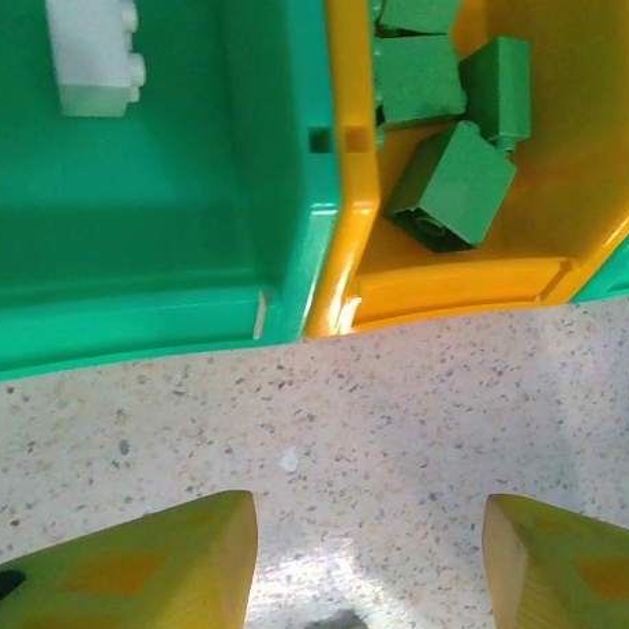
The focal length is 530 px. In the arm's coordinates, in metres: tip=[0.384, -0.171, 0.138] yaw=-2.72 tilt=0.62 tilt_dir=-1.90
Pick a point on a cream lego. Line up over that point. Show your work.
Cream lego: pixel (96, 53)
Spot straight below the gripper: (228, 405)
Gap right in the picture ≈ -0.045 m
Gap up in the picture ≈ 0.110 m
Picture right, in the arm's axes = (cos(yaw), sin(yaw)) = (cos(-2.72), sin(-2.72)) = (-0.912, -0.409)
Picture up, in the arm's axes = (-sin(yaw), cos(yaw)) = (0.409, -0.912)
Move = gap right · picture right + gap up · picture up = -0.045 · (-0.912, -0.409) + 0.110 · (0.409, -0.912) = (0.086, -0.082) m
Goal = tip + move = (0.384, -0.171) + (0.086, -0.082) = (0.470, -0.253) m
Length of the move = √(0.086² + (-0.082)²) = 0.119 m
Lined up before moving (within 0.02 m)? 0.119 ≥ 0.02, so no
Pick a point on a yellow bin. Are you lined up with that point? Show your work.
Yellow bin: pixel (470, 280)
Spot straight below the gripper: (228, 405)
Gap right in the picture ≈ 0.079 m
Gap up in the picture ≈ 0.048 m
Picture right, in the arm's axes = (cos(yaw), sin(yaw)) = (cos(-2.72), sin(-2.72)) = (-0.912, -0.409)
Picture up, in the arm's axes = (-sin(yaw), cos(yaw)) = (0.409, -0.912)
Move = gap right · picture right + gap up · picture up = 0.079 · (-0.912, -0.409) + 0.048 · (0.409, -0.912) = (-0.052, -0.076) m
Goal = tip + move = (0.384, -0.171) + (-0.052, -0.076) = (0.332, -0.247) m
Length of the move = √((-0.052)² + (-0.076)²) = 0.092 m
Lined up (within 0.02 m)? 0.092 ≥ 0.02, so no
